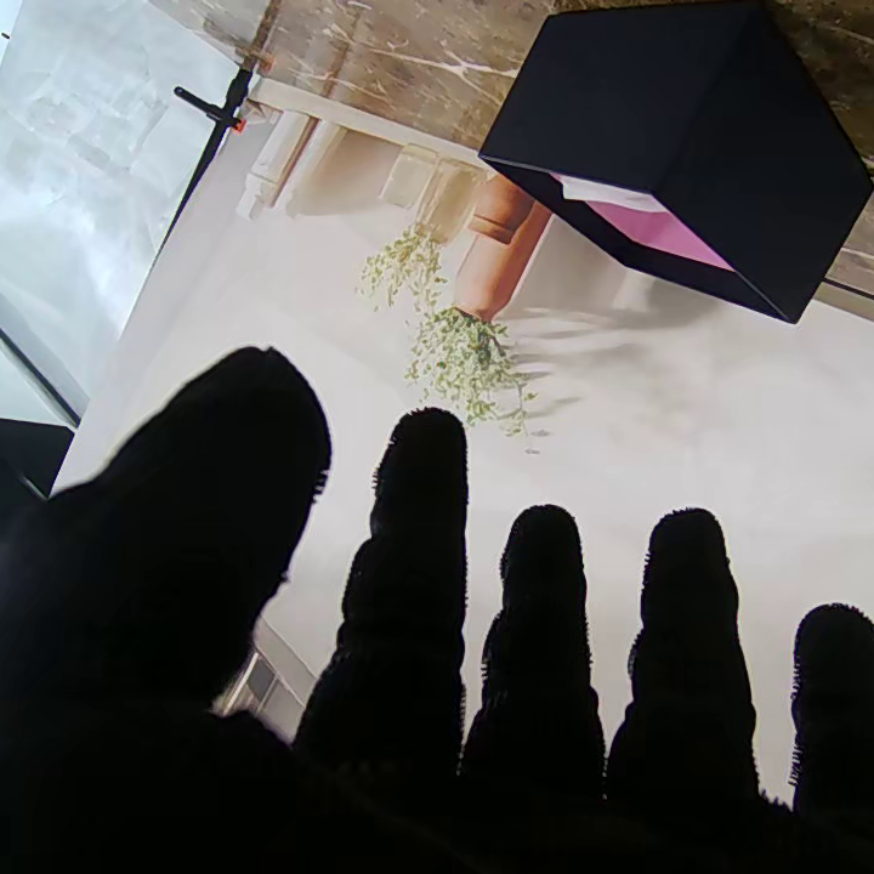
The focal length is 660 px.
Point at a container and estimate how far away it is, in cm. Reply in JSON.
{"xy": [685, 147], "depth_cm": 23.5}
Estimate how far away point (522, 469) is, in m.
0.70
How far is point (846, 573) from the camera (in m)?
0.53
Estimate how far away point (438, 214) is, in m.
0.80
